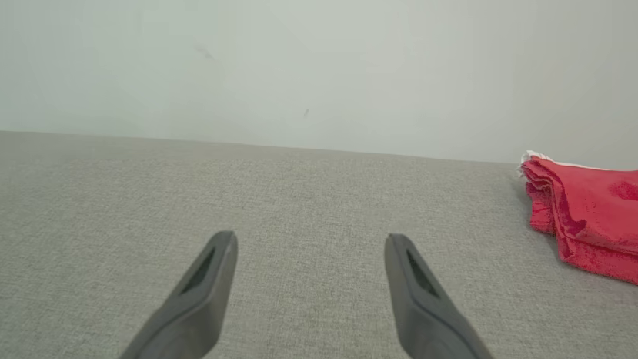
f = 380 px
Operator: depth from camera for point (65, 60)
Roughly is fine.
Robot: 0.65 meters
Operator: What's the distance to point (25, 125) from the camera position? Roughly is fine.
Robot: 0.71 meters
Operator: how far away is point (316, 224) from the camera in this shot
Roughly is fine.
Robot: 0.29 meters
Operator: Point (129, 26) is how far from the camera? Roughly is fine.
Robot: 0.62 meters
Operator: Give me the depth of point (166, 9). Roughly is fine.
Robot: 0.60 meters
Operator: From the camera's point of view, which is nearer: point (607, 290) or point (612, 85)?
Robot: point (607, 290)
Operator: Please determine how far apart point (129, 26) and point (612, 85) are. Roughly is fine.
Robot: 0.74 meters
